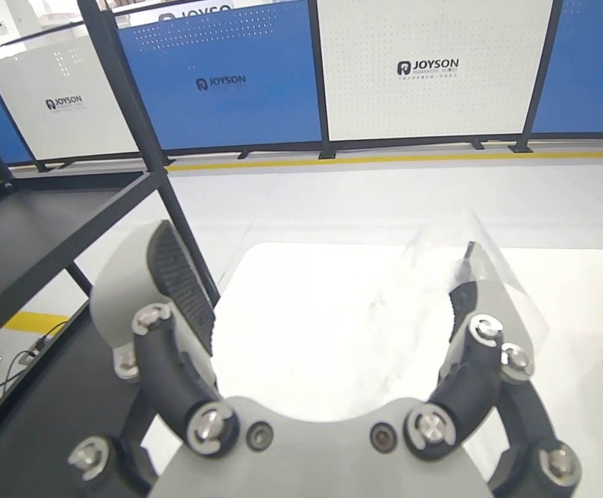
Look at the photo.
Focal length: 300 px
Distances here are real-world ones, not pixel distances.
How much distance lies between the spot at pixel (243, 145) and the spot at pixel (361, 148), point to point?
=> About 0.97 m.
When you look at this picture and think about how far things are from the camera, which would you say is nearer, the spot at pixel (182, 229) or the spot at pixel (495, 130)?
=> The spot at pixel (182, 229).
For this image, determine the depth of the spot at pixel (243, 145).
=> About 2.42 m.
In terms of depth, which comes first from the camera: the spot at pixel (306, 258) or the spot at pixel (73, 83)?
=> The spot at pixel (306, 258).
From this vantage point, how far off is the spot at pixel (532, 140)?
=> About 2.02 m.
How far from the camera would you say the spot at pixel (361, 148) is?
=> About 2.29 m.
